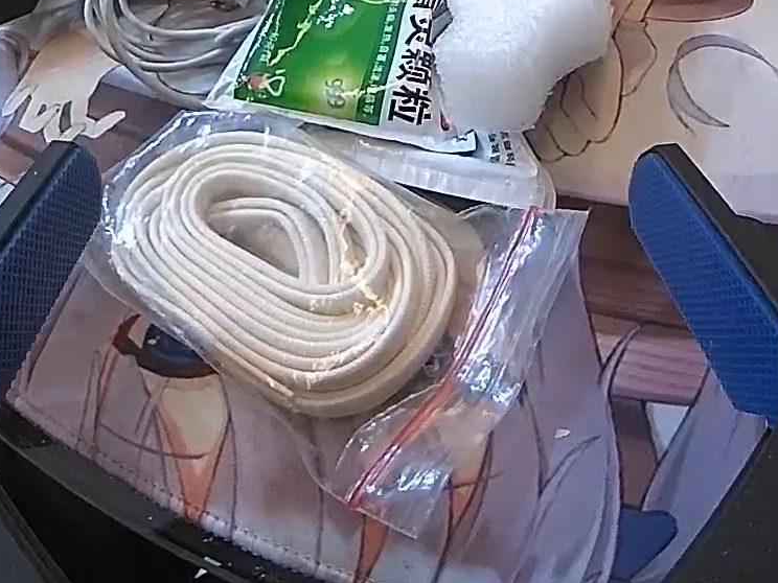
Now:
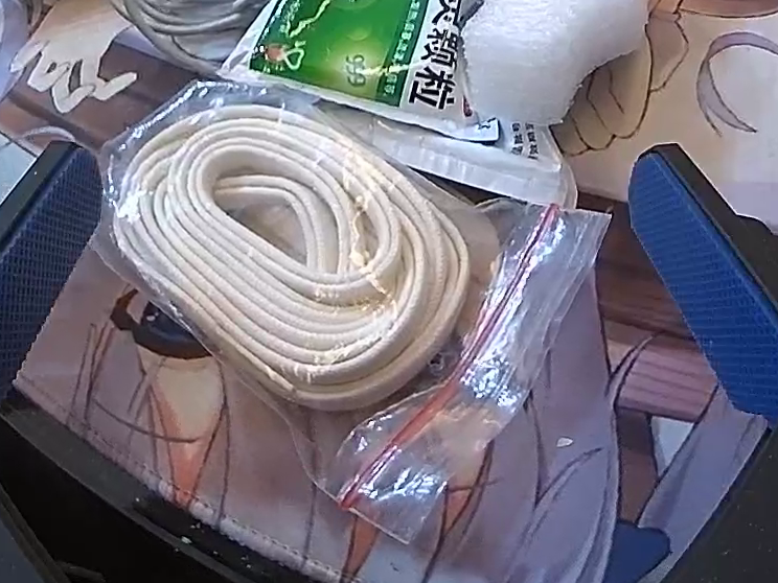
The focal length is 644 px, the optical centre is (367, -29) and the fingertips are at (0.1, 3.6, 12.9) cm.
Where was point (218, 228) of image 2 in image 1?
[212, 249]
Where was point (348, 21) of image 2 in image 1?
[325, 47]
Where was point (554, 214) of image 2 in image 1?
[534, 216]
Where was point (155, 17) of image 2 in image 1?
[140, 55]
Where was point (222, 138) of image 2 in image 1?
[211, 164]
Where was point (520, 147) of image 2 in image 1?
[497, 156]
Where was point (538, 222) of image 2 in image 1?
[519, 224]
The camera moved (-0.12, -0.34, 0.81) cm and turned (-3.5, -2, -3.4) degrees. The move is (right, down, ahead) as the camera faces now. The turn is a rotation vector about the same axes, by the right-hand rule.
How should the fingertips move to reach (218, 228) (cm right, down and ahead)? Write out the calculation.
Same point in image 1: (212, 249)
Lens distortion: too large to triangulate
Depth by eye ~ 12.8 cm
Right of the camera ~ -3.2 cm
Down from the camera ~ 5.5 cm
From the fingertips = (right, down, depth) - fingertips = (-3.2, 5.5, 12.8) - (0.1, 3.6, 12.9) = (-3.3, 1.9, -0.1) cm
Between the fingers? no
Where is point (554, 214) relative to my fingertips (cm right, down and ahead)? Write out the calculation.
Same point in image 1: (534, 216)
Lens distortion: large, but it mostly cancels out here
Corrected for the turn = (534, 216) rotated by (3.5, 2, 3.4) degrees = (541, 184)
Parallax in y = 184 - 214 = -30 px
Pixels from centre = 184 - (-29) = 213 px
Depth = (focal length * move down - pixels from centre * move ahead) / parallax = (644 * (-0.34) - 213 * 0.81) / (-30) = (-218.96 - 172.53) / (-30) = -391.49 / (-30) = 13.0 cm
Right of the camera ~ 4.1 cm
Down from the camera ~ 5.4 cm
From the fingertips = (right, down, depth) - fingertips = (4.1, 5.4, 13.0) - (0.1, 3.6, 12.9) = (4.0, 1.8, 0.1) cm
Between the fingers? maybe
